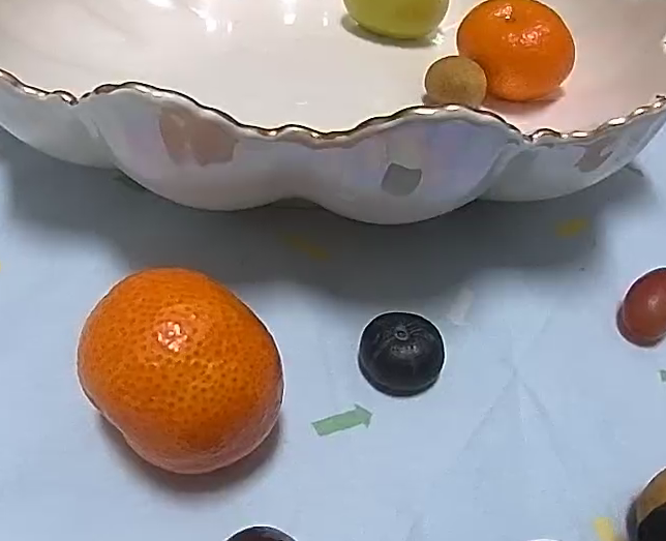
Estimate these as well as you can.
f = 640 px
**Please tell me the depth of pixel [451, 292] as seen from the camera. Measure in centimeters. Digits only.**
18.3

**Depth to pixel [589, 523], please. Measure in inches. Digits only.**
5.3

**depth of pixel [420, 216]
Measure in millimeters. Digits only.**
165

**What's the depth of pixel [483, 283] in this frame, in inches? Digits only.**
7.3

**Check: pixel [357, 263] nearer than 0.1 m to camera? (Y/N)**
N.

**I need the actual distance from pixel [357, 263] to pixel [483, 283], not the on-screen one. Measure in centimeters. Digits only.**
3.8

